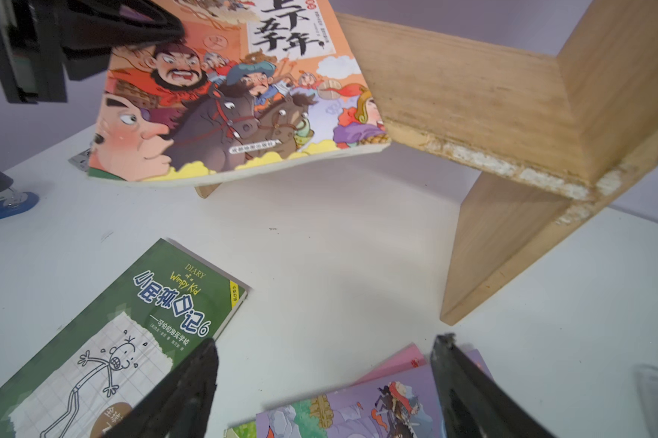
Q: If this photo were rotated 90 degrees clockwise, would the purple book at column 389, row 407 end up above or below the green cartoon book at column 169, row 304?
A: below
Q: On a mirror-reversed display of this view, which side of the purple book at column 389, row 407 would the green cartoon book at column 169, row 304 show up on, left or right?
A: right
